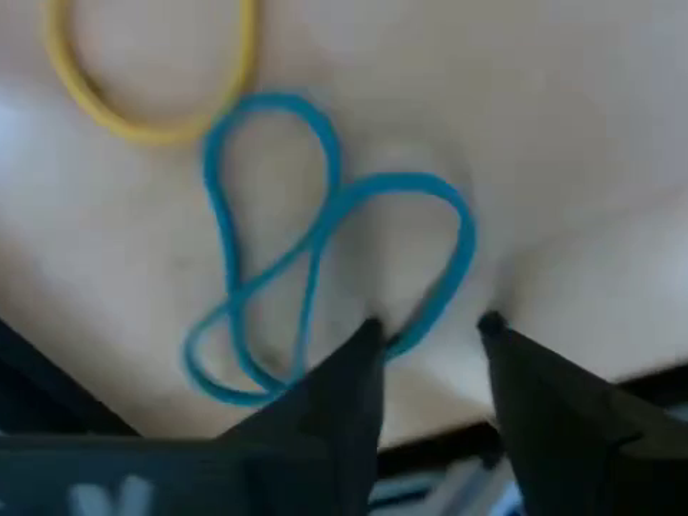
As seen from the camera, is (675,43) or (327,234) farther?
(327,234)

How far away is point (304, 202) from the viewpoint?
0.083 meters

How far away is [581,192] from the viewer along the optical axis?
0.070 meters

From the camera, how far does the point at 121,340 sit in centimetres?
11.0

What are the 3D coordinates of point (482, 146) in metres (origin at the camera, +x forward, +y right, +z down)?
(0.070, 0.021, -0.017)

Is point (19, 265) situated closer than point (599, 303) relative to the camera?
No

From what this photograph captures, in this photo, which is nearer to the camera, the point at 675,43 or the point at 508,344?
the point at 675,43

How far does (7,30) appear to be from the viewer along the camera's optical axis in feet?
0.249

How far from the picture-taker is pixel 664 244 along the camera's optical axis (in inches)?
2.84

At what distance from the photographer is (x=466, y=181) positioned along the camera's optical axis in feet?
0.245

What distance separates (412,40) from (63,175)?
0.067 metres

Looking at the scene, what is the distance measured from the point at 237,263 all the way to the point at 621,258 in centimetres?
7.0

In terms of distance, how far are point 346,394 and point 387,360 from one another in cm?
2.9

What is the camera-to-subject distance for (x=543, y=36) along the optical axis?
0.061 m

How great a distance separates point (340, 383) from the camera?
74 millimetres

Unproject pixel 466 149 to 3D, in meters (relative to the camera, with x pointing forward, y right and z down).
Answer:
(0.070, 0.019, -0.017)

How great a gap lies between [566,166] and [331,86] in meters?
0.038
